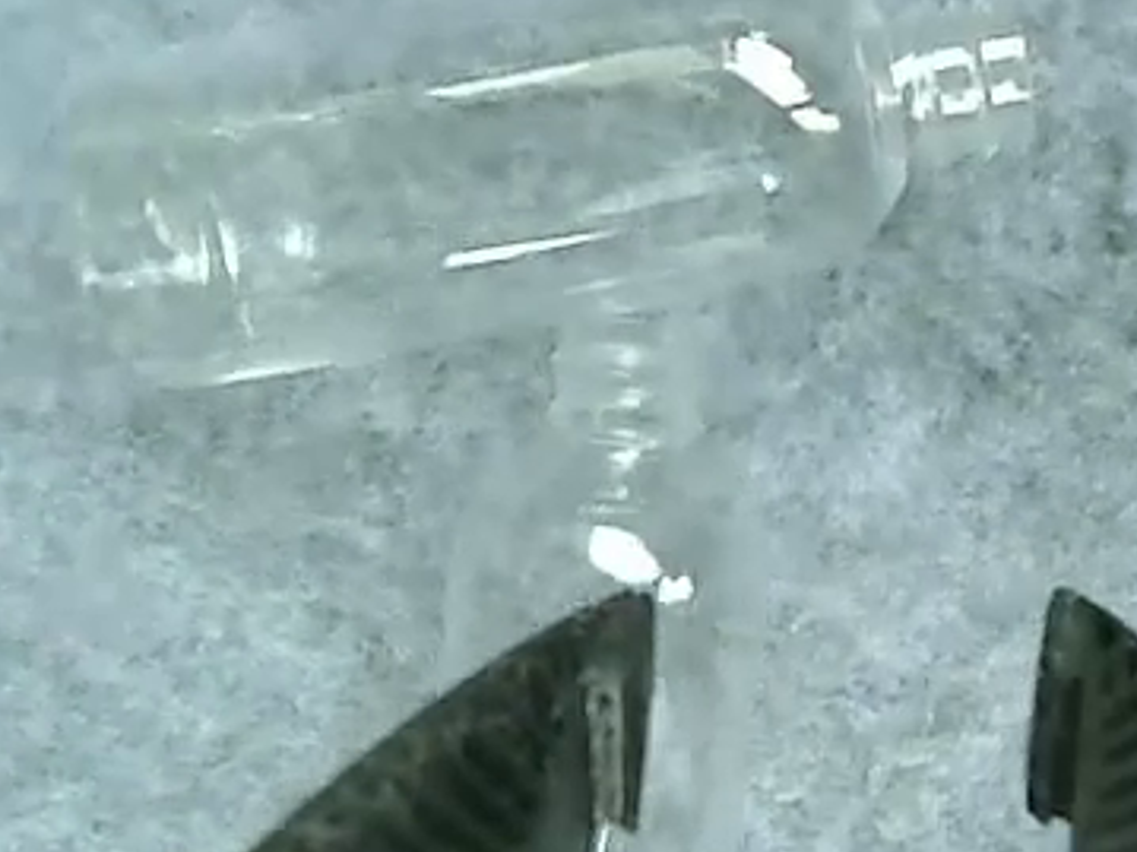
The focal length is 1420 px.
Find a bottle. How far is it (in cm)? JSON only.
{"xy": [647, 134], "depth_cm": 19.3}
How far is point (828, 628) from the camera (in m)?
0.210
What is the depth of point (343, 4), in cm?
19.0
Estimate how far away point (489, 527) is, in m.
0.208
